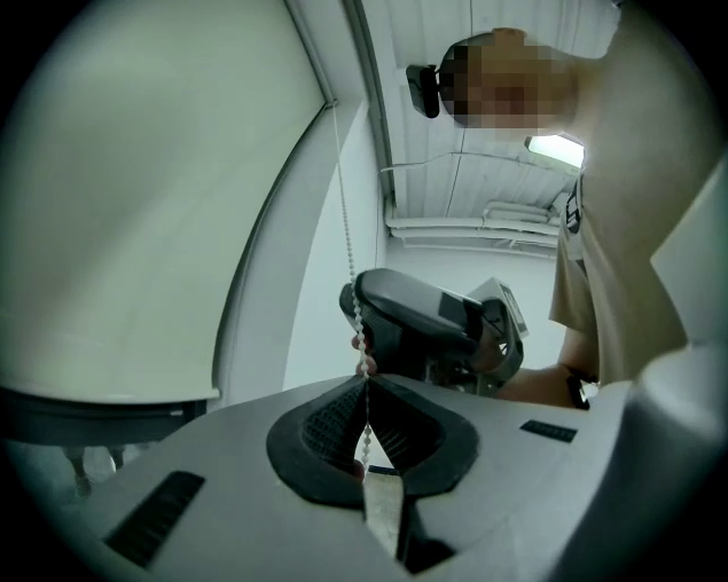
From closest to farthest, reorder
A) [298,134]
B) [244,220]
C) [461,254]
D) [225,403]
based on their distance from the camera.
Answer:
1. [225,403]
2. [244,220]
3. [298,134]
4. [461,254]

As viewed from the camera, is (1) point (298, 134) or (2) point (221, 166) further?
(1) point (298, 134)

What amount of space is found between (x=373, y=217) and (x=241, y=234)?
845 mm

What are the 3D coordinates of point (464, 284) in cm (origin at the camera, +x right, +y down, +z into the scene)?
(116.2, -7.2, 183.8)

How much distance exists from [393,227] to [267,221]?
5.080 ft

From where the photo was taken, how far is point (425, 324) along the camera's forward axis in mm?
107

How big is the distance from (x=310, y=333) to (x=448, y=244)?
2.098m

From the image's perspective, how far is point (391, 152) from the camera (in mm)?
1158

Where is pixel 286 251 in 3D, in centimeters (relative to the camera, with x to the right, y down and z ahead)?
(-18.4, -9.3, 38.6)

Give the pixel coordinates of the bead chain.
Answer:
(343, 203)

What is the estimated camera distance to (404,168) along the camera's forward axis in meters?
1.284

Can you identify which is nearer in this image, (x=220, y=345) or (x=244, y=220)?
(x=220, y=345)

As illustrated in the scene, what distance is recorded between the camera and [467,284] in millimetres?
1832

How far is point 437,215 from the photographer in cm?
201.1

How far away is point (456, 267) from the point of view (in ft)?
6.303

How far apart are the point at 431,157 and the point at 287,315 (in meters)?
1.762

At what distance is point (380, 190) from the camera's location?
1.498 meters

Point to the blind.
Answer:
(147, 204)

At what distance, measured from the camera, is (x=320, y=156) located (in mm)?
509
